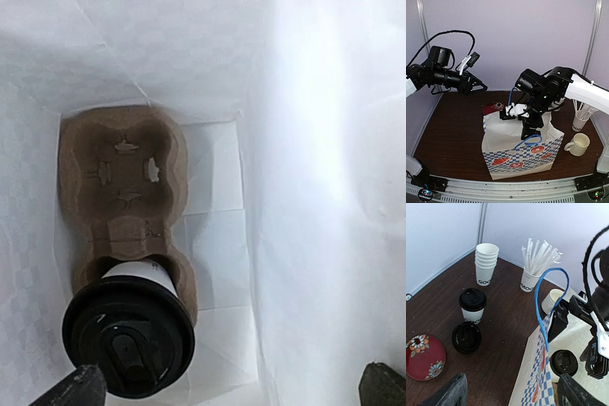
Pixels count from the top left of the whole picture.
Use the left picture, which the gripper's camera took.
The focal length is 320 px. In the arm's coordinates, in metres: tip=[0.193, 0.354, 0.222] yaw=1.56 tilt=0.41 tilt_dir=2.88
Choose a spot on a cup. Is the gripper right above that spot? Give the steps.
Cup: pixel (130, 339)
Going straight down, the gripper lands at: (208, 273)
Error right in the image: about -0.053 m
Error up in the image: about -0.018 m
Image right, in the arm's axes = (cos(yaw), sin(yaw)) = (cos(1.56), sin(1.56)) = (0.011, 1.000)
Image up, in the arm's axes = (-sin(yaw), cos(yaw)) = (-1.000, 0.011)
Move = error right * image right + error up * image up = -0.053 * (0.011, 1.000) + (-0.018) * (-1.000, 0.011) = (0.017, -0.053) m
Goal = tip + move = (0.193, 0.354) + (0.017, -0.053) = (0.210, 0.301) m
Distance to move = sqrt(0.017^2 + (-0.053)^2) = 0.056 m
Lined up (within 0.02 m)? 0.056 >= 0.02, so no
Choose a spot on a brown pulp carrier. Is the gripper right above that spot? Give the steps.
Brown pulp carrier: pixel (116, 186)
Going straight down, the gripper lands at: (208, 273)
Error right in the image: about -0.079 m
Error up in the image: about 0.084 m
Image right, in the arm's axes = (cos(yaw), sin(yaw)) = (cos(1.56), sin(1.56)) = (0.011, 1.000)
Image up, in the arm's axes = (-sin(yaw), cos(yaw)) = (-1.000, 0.011)
Move = error right * image right + error up * image up = -0.079 * (0.011, 1.000) + 0.084 * (-1.000, 0.011) = (-0.085, -0.078) m
Goal = tip + move = (0.193, 0.354) + (-0.085, -0.078) = (0.108, 0.276) m
Distance to move = sqrt((-0.085)^2 + (-0.078)^2) = 0.115 m
Lined up (within 0.02 m)? 0.115 >= 0.02, so no
